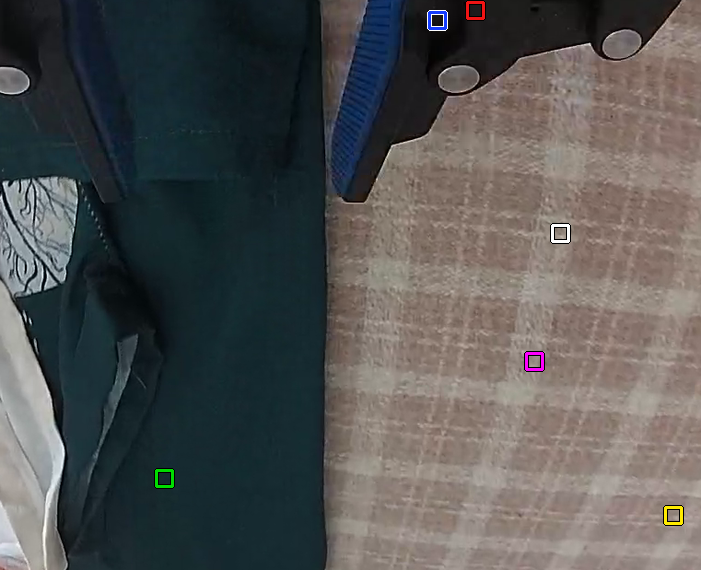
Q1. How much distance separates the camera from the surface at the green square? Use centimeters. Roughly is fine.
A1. Approximately 22 cm

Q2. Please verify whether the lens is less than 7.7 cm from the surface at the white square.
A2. No

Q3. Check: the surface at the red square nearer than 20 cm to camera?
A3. Yes

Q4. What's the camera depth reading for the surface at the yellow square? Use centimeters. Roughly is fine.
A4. Approximately 20 cm

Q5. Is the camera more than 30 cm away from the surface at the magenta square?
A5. No

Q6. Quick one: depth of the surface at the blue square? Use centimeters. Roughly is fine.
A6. Approximately 8 cm

